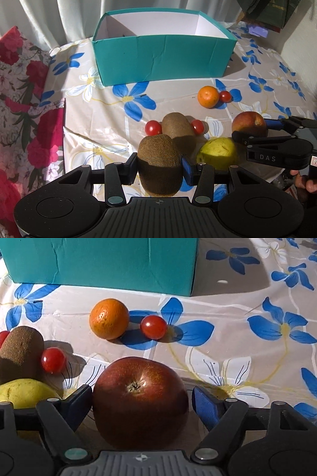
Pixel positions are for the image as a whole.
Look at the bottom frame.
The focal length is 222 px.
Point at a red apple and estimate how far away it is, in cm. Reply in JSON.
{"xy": [139, 398], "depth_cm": 11.5}
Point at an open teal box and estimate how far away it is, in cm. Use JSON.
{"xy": [102, 246], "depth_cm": 24.0}
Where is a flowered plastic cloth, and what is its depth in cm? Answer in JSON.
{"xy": [257, 344], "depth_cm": 22.1}
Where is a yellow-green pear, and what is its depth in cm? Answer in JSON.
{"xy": [25, 391], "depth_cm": 13.2}
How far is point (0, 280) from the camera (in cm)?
32.1
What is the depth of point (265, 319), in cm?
24.6
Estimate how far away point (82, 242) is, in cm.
24.0
